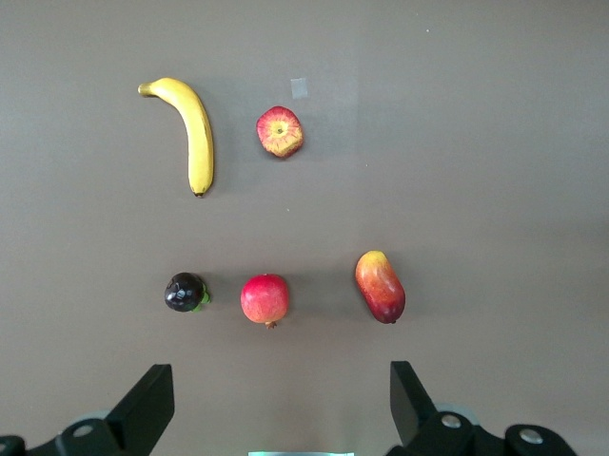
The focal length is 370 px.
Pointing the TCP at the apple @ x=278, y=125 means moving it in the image up.
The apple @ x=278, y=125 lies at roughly 53 cm from the camera.
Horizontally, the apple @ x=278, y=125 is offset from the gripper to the left.
